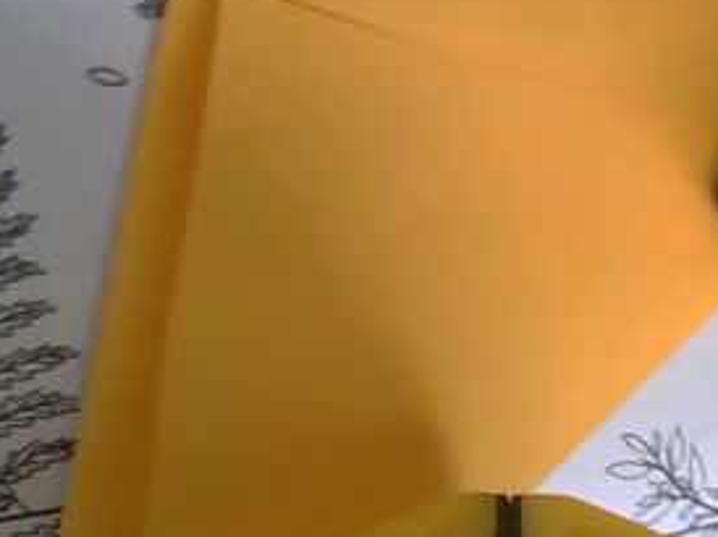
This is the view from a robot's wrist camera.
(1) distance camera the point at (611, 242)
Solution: approximately 0.117 metres
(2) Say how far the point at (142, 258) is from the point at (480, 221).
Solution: approximately 0.036 metres
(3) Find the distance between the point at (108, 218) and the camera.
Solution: approximately 0.096 metres
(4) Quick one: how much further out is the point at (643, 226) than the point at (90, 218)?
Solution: approximately 0.024 metres
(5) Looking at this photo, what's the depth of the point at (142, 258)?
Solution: approximately 0.097 metres
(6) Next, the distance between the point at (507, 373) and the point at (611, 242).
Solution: approximately 0.020 metres
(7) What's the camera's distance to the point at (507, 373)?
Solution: approximately 0.115 metres
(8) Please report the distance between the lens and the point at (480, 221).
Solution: approximately 0.110 metres
